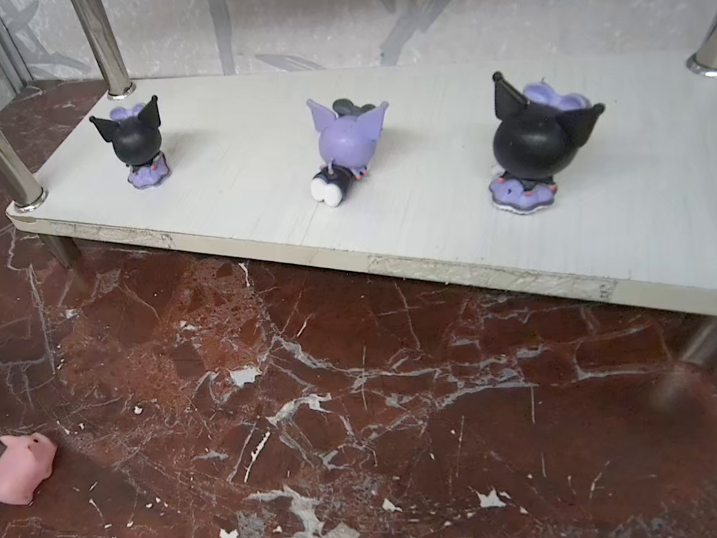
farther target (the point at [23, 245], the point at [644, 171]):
the point at [23, 245]
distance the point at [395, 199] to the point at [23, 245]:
14 inches
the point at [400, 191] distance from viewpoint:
13 inches
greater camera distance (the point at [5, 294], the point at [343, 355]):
the point at [5, 294]
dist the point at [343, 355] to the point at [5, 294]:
13 inches
